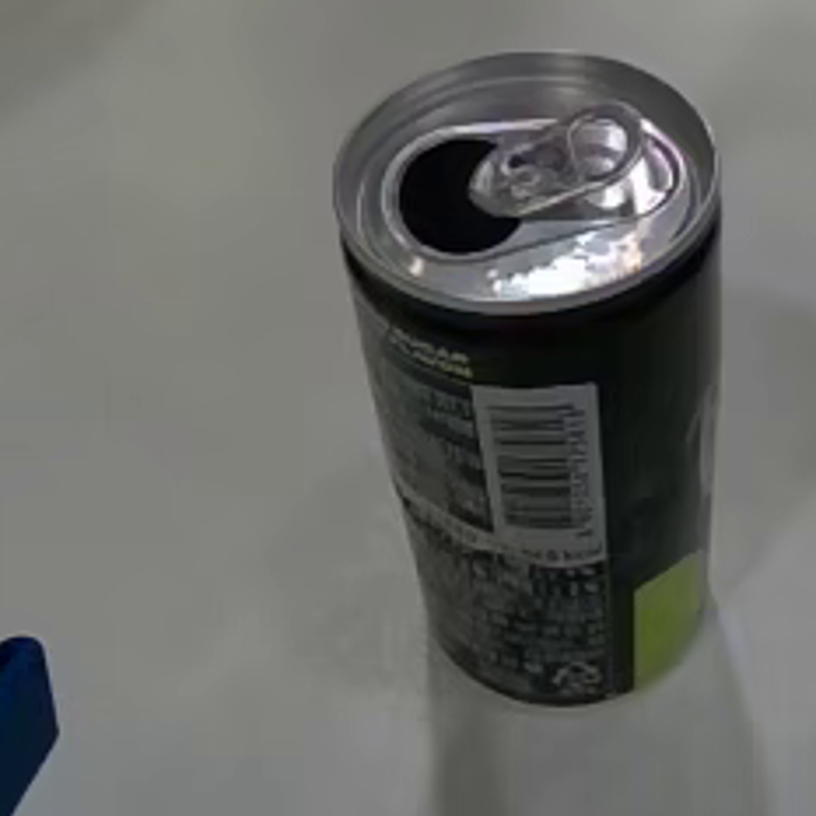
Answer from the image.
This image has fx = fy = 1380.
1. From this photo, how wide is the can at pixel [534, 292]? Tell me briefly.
I'd put it at 1.9 inches.
